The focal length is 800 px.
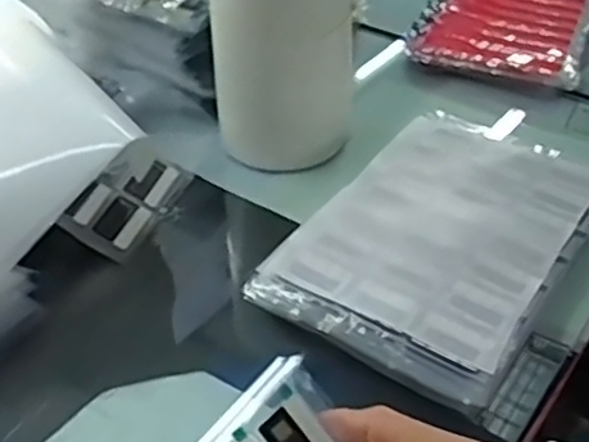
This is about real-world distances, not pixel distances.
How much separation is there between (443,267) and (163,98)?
1.146 ft

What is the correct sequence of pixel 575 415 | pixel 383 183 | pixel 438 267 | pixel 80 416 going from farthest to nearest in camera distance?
1. pixel 575 415
2. pixel 383 183
3. pixel 438 267
4. pixel 80 416

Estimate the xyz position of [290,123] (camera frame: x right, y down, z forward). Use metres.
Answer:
(-0.004, -0.098, 0.810)

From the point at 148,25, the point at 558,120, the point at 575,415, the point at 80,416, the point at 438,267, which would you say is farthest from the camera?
the point at 575,415

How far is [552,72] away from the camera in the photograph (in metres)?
0.974

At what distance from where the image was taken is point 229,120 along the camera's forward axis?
0.806 metres

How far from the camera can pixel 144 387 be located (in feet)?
1.988

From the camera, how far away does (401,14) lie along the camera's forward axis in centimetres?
107.9

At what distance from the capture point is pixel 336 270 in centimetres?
64.7

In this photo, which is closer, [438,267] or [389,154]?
[438,267]

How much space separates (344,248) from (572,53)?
0.528m

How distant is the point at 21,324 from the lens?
63.1 centimetres

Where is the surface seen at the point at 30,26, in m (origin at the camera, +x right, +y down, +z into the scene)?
(-0.248, -0.183, 0.765)

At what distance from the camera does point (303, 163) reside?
0.844 meters

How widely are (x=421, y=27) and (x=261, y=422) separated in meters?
0.670

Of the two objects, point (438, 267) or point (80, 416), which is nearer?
point (80, 416)

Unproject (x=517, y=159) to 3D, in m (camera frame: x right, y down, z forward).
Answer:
(0.224, -0.061, 0.792)

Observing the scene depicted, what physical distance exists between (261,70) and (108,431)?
14.10 inches

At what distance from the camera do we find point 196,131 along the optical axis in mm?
825

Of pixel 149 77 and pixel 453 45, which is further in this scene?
pixel 453 45

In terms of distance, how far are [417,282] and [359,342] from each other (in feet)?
0.244

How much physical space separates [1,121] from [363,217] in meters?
0.308

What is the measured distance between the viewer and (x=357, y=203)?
72.5 centimetres
